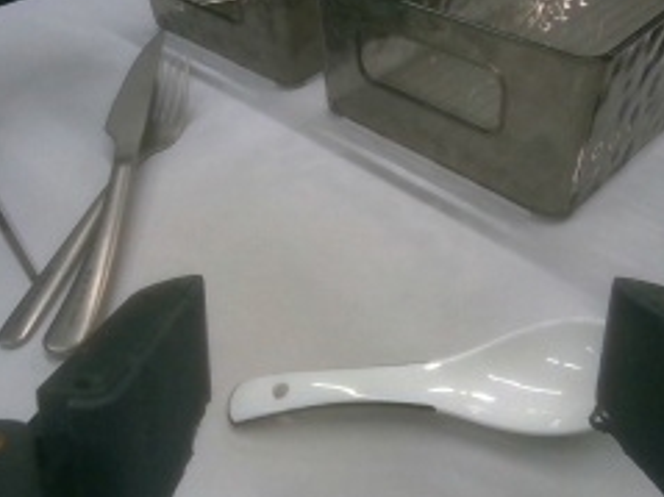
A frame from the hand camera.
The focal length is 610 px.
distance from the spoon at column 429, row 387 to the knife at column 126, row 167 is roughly 18.9 cm
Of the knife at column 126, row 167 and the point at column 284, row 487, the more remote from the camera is the knife at column 126, row 167.
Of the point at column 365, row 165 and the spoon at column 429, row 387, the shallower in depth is the spoon at column 429, row 387.
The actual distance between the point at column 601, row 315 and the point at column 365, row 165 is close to 13.4 cm.
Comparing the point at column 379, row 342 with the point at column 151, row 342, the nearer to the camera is the point at column 151, row 342.
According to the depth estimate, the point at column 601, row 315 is 22.5 cm from the camera.
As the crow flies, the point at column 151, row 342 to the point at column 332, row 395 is 13.3 cm.
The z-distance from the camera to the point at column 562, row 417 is 19.4 cm.
